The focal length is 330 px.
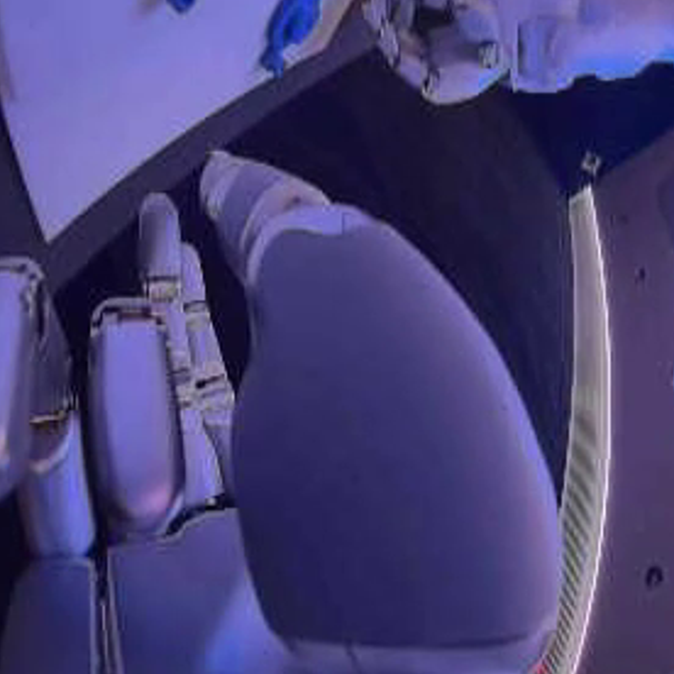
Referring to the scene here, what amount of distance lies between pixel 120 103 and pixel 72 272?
148 mm

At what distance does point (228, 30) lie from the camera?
17.9 centimetres

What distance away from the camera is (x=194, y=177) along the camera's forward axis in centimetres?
31.9

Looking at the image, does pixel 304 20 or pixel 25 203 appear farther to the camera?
pixel 304 20

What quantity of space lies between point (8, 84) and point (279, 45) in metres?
0.228

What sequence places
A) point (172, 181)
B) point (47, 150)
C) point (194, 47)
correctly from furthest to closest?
point (172, 181)
point (194, 47)
point (47, 150)

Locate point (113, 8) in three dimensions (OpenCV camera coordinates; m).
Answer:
(-0.091, -0.115, 0.089)

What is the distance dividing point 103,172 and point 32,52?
11.0cm

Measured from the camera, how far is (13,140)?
8.5cm

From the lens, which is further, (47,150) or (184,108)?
(184,108)

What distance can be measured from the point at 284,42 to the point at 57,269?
0.251 metres

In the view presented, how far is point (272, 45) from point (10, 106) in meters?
0.224

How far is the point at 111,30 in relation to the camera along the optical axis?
0.318 ft

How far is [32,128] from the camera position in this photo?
91mm

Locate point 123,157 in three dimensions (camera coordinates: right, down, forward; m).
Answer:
(-0.145, -0.100, 0.180)

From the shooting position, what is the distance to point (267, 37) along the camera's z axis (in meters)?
0.233

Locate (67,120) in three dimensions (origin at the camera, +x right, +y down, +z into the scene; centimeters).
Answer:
(-13.0, -8.6, 11.0)

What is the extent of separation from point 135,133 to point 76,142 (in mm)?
53

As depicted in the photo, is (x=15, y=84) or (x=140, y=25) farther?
(x=140, y=25)

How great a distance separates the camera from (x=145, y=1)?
102mm

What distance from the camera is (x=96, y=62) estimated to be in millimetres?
102

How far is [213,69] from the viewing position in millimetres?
203

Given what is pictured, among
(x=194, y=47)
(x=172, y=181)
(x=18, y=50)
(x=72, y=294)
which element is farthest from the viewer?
(x=172, y=181)
